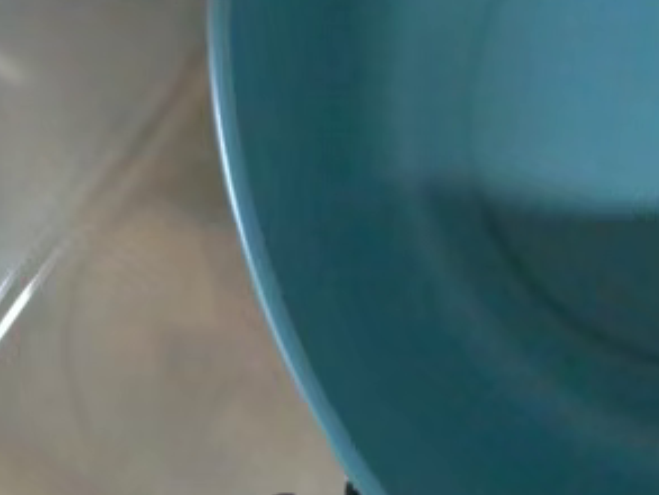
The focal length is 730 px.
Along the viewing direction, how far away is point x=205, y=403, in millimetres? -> Roughly 149 millimetres.
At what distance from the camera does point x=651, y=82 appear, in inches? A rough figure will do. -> Roughly 5 inches.
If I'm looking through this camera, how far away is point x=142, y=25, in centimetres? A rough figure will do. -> Roughly 15 centimetres.
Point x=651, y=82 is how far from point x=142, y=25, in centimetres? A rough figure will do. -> Roughly 10 centimetres.
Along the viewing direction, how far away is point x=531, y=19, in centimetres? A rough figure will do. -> Roughly 13 centimetres.
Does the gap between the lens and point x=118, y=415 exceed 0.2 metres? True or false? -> False.
